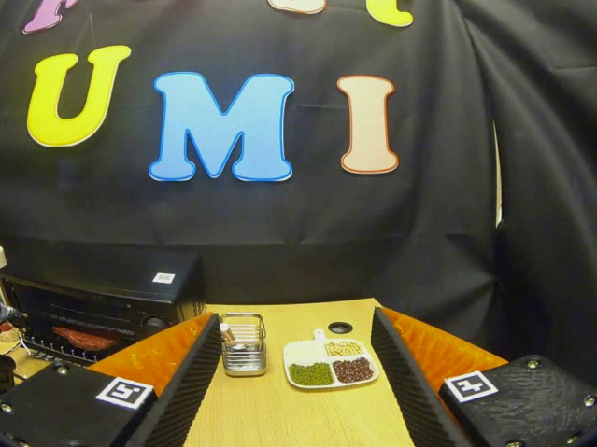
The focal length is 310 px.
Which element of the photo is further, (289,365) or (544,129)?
(544,129)

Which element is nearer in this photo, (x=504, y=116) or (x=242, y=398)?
(x=242, y=398)

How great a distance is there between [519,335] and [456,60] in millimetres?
997

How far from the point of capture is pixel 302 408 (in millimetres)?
352

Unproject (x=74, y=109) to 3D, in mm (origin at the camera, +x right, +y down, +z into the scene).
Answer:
(-577, -311, 555)

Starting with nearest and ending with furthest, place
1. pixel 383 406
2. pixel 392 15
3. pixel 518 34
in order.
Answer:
pixel 383 406 < pixel 518 34 < pixel 392 15

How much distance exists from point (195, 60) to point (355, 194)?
0.568 metres

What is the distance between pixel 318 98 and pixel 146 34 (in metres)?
0.521

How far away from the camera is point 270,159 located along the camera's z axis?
27.07 inches

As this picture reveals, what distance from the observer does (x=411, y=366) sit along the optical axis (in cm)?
9.3

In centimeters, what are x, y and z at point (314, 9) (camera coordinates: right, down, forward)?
(5.3, -71.0, 67.2)

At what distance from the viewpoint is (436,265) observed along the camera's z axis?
0.795 m

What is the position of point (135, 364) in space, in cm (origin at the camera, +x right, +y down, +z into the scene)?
(-6.1, 6.4, 9.2)

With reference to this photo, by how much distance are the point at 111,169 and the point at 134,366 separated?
68.0cm

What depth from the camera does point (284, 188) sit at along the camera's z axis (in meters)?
0.705

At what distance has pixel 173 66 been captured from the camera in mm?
605

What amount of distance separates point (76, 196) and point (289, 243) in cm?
55.8

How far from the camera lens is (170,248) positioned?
0.664 m

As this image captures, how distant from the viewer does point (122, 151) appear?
610 mm

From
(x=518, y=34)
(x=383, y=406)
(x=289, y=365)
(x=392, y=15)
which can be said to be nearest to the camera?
(x=383, y=406)

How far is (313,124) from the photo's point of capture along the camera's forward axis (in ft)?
2.307

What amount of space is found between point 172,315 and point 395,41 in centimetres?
98.5

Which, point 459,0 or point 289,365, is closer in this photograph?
point 289,365
